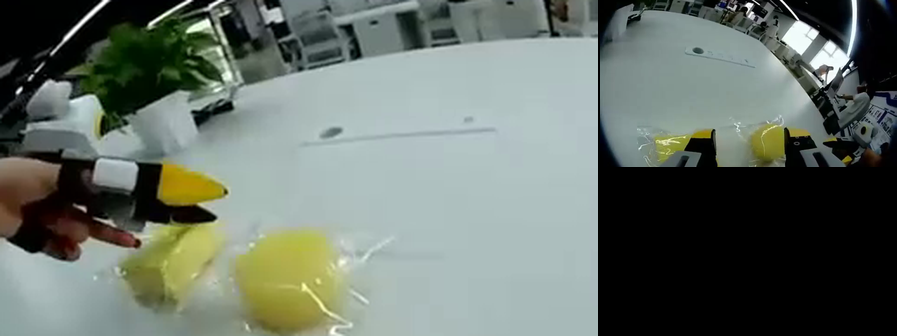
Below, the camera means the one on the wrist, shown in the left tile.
Give me the width of the round block at [291, 279], please. In cm, please. Leave out the unit. 8
Which of the square block at [167, 262] and the potted plant at [144, 72] is the camera farther from? potted plant
What depth would a depth sensor at the camera report for the round block at [291, 279], in cm? Leave out the unit. 25
